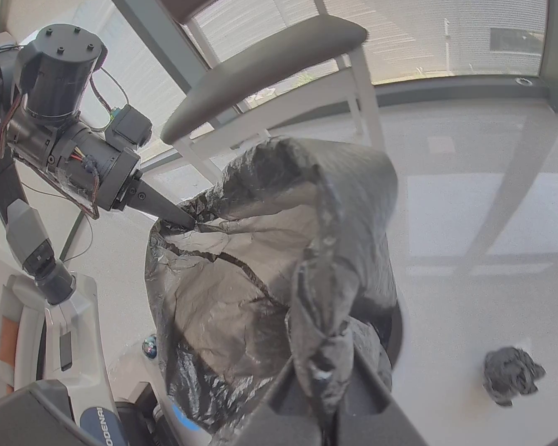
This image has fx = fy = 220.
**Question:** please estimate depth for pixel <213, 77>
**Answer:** about 35.8 cm

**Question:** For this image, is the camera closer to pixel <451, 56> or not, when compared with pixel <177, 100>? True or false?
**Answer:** true

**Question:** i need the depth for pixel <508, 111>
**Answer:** about 42.9 cm

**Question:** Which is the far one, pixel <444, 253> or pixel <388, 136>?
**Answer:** pixel <388, 136>

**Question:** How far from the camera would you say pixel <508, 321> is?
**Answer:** about 25.4 cm

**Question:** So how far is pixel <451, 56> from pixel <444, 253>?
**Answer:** about 74.4 cm

